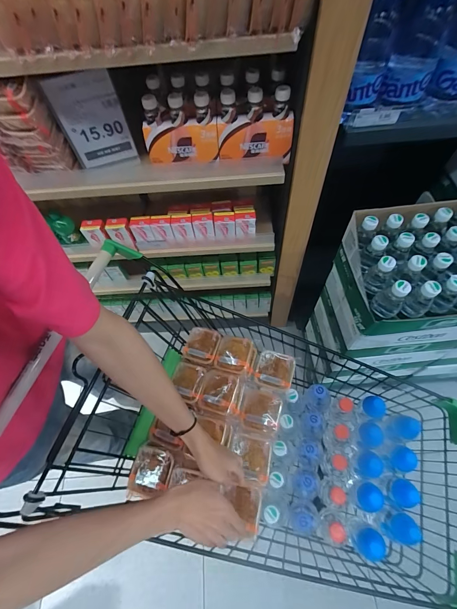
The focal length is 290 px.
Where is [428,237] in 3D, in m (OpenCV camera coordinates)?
(0.445, -0.149, 0.638)

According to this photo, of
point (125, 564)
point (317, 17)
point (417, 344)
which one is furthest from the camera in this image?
point (125, 564)

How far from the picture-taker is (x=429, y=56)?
0.559 metres

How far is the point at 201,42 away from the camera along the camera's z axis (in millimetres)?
492

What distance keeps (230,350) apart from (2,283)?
20.95 inches

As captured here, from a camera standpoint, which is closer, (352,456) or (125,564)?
(352,456)

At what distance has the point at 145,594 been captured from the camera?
40.97 inches

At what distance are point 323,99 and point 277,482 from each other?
2.618ft

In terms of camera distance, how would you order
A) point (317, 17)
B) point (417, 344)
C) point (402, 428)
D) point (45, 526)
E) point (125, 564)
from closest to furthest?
point (45, 526) → point (317, 17) → point (402, 428) → point (417, 344) → point (125, 564)

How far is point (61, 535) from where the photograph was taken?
345 mm

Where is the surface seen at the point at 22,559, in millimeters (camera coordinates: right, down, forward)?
(-223, 276, 310)

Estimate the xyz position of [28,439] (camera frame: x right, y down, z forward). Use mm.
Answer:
(-375, 253, 537)

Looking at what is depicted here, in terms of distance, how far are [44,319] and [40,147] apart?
1.771 feet

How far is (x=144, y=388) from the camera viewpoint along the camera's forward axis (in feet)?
1.426

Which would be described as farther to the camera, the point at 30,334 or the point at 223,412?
the point at 223,412

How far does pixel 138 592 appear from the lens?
104.2 cm

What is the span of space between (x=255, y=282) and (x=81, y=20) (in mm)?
831

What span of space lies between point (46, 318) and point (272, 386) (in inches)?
21.36

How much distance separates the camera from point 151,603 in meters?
1.028

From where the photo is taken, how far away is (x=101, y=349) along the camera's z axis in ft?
1.268

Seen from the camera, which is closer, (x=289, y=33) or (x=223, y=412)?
(x=289, y=33)

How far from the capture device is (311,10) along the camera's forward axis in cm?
46.2

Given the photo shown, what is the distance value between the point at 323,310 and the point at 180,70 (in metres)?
0.797
